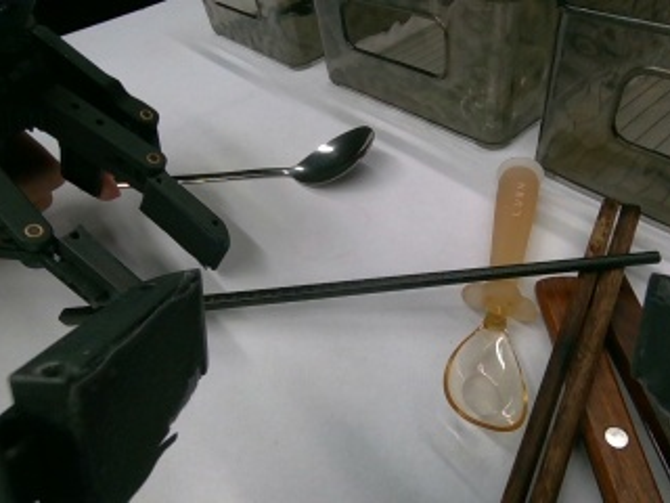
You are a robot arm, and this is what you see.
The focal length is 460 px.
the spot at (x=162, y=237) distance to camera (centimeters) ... 24
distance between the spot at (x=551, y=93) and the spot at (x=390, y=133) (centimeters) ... 10
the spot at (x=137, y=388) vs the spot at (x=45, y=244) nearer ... spot at (x=137, y=388)
